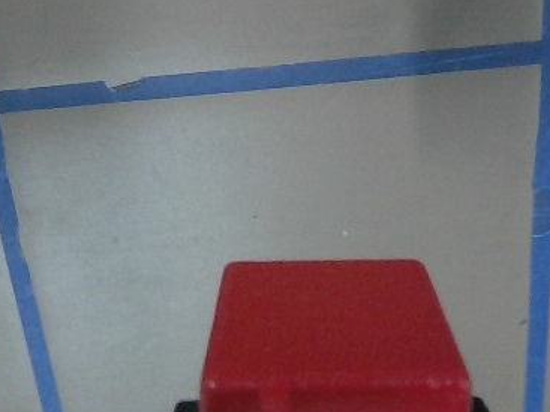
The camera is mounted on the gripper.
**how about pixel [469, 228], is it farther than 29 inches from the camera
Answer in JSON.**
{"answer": false}

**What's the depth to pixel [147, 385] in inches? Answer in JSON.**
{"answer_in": 14.0}

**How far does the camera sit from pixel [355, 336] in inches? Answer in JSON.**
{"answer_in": 5.6}

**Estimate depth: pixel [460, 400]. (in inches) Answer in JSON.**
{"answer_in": 5.1}

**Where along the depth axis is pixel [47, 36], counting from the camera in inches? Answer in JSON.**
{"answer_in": 11.5}

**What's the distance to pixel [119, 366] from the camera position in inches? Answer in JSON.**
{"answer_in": 13.8}

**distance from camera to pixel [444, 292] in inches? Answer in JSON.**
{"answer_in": 13.1}

